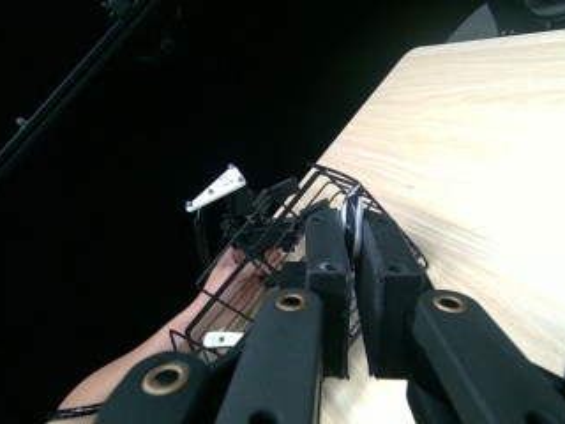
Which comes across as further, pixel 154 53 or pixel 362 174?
pixel 154 53

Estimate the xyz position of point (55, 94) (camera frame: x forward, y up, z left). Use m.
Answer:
(0.925, 0.273, 0.525)

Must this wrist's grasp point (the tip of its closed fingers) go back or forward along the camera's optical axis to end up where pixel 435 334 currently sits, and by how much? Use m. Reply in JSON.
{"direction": "back", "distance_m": 0.052}

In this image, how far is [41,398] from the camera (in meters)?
1.208

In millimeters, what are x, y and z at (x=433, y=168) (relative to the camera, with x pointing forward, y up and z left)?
(452, 52, -183)

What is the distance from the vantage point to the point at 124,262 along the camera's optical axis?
1.213 m

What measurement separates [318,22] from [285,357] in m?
1.321

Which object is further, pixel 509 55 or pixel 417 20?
pixel 417 20

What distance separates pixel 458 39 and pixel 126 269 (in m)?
1.530

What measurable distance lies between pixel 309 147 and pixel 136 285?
0.732m

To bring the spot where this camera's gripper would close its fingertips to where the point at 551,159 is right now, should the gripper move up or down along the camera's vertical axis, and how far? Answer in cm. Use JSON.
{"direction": "up", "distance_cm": 5.6}

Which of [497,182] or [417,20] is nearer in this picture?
[497,182]

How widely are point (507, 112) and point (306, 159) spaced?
37.65 inches

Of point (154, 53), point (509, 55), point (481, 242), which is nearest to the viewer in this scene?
point (481, 242)

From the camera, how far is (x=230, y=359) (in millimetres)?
65

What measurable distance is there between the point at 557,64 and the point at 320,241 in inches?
18.64

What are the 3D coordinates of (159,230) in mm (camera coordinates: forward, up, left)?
(1224, -58, 379)

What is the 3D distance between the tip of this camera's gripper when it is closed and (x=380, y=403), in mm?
278

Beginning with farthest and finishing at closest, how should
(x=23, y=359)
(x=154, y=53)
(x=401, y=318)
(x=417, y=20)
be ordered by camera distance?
1. (x=417, y=20)
2. (x=23, y=359)
3. (x=154, y=53)
4. (x=401, y=318)

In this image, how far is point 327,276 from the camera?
75mm

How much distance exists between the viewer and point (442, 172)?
17.26 inches

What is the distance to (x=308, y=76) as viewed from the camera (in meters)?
1.261

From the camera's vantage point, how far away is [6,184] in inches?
39.28

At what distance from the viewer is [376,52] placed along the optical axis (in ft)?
4.399

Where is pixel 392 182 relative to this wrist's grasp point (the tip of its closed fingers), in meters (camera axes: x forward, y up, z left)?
(0.379, 0.044, -0.127)

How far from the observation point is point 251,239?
1.507 ft

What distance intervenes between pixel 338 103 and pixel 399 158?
34.96 inches
